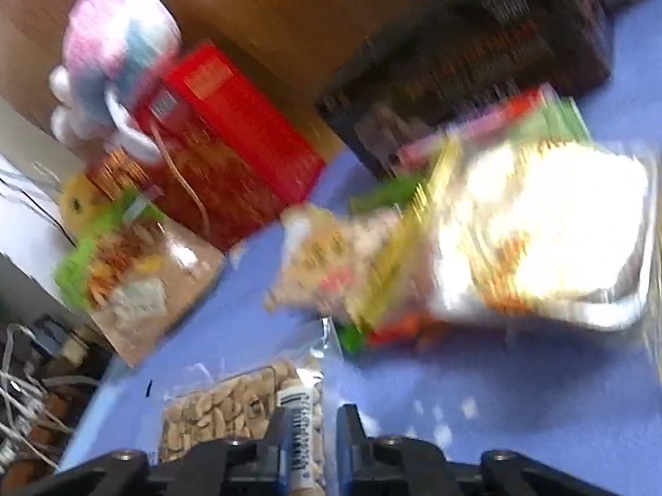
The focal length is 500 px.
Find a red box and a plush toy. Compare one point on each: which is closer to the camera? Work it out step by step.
Red box: pixel (248, 164), depth ≈ 47.0 cm
Plush toy: pixel (120, 40), depth ≈ 40.1 cm
Compare the depths: 40.1 < 47.0
Answer: plush toy
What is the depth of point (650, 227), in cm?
11.3
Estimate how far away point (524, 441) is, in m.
0.14
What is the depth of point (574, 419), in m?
0.13
